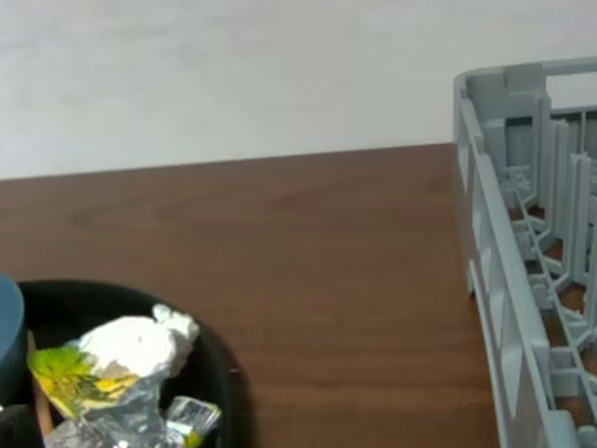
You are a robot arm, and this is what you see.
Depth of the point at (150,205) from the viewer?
About 593 mm from the camera.

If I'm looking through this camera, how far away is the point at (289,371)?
360 mm, roughly.

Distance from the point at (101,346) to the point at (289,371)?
Looks like 105 mm.

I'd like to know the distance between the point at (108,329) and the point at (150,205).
Straight line: 267 mm.

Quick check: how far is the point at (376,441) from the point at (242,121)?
400 mm or so.

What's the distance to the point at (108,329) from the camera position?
It's roughly 339 mm from the lens.

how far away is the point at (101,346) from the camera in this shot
The depth is 330 mm.

